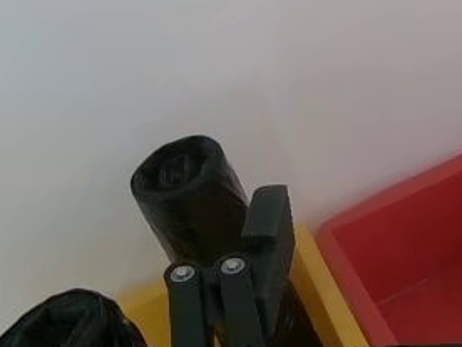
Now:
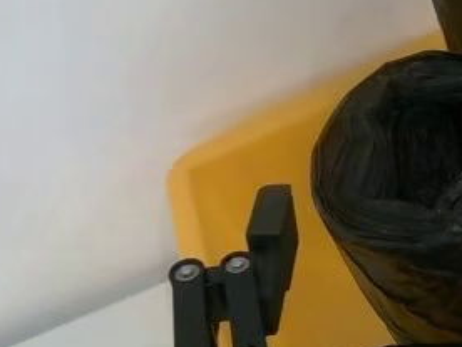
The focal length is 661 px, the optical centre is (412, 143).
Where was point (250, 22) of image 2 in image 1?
[64, 250]
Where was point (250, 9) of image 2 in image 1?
[63, 241]
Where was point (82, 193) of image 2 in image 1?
out of view
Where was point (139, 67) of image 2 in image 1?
out of view
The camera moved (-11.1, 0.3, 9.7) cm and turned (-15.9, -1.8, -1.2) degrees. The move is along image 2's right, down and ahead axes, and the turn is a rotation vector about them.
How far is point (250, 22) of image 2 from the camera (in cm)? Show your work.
Same point in image 1: (64, 250)
Lens distortion: small
Without the rotation = (64, 250) rotated by (15.9, 1.8, 1.2) degrees = (91, 58)
Disparity in x = 91 - 250 = -159 px
Pixels from centre = 91 - 412 = -321 px
Depth = (focal length * move right - pixels from centre * move ahead) / disparity = (661 * (-11.1) - (-321) * 9.7) / (-159) = (-7337.1 - (-3113.7)) / (-159) = -4223.4 / (-159) = 26.6 cm
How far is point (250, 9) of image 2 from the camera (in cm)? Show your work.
Same point in image 1: (63, 241)
Lens distortion: small
Without the rotation = (63, 241) rotated by (15.9, 1.8, 1.2) degrees = (89, 49)
Disparity in x = 89 - 250 = -161 px
Pixels from centre = 89 - 412 = -323 px
Depth = (focal length * move right - pixels from centre * move ahead) / disparity = (661 * (-11.1) - (-323) * 9.7) / (-161) = (-7337.1 - (-3133.1)) / (-161) = -4204 / (-161) = 26.1 cm
